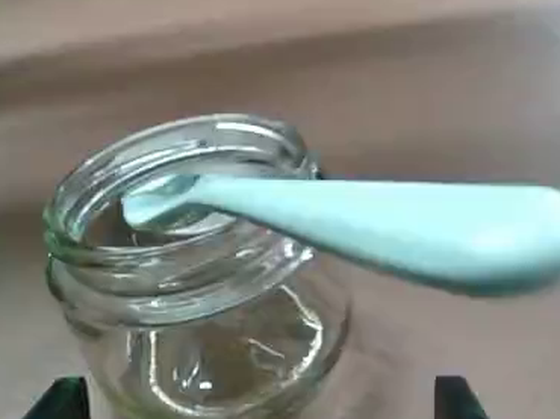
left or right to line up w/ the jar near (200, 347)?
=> left
